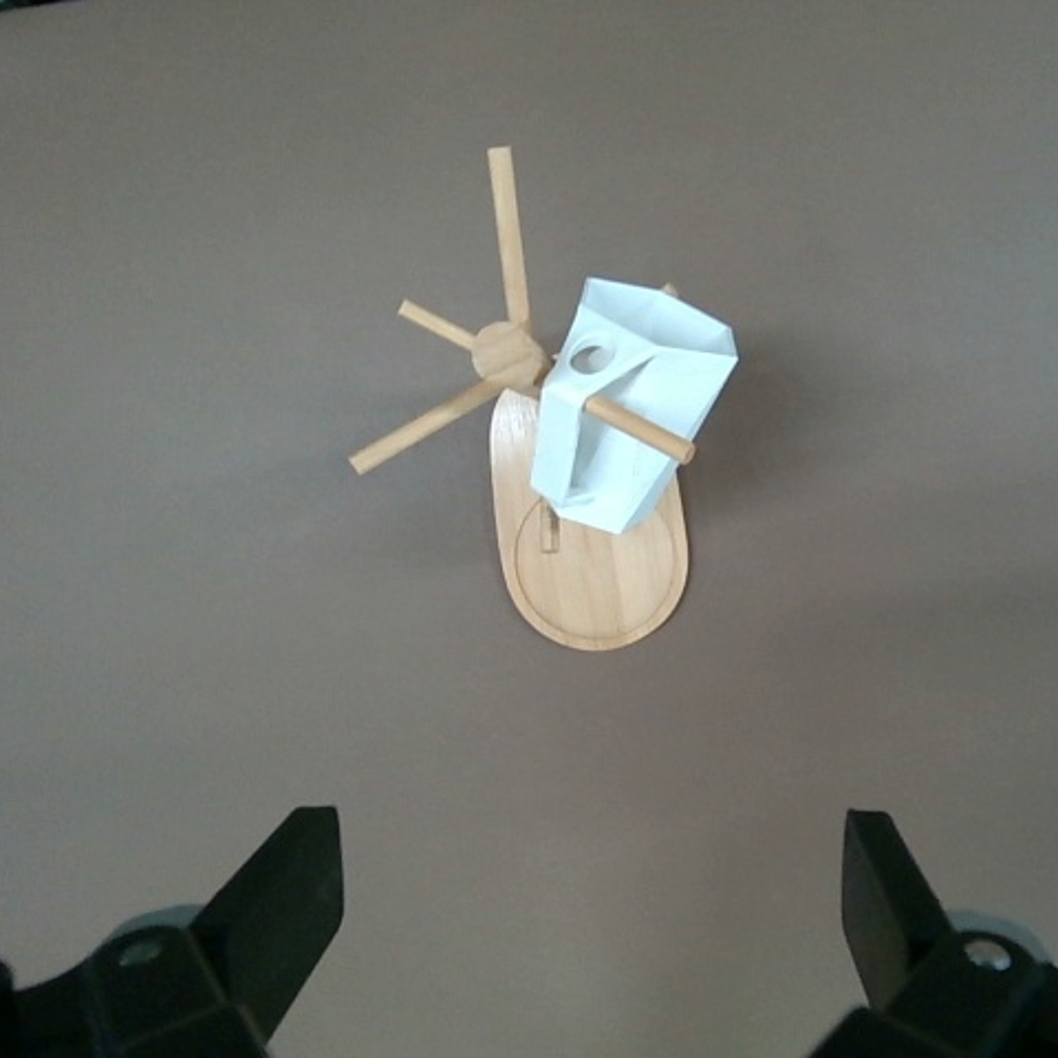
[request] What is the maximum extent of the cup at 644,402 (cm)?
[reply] 11.7 centimeters
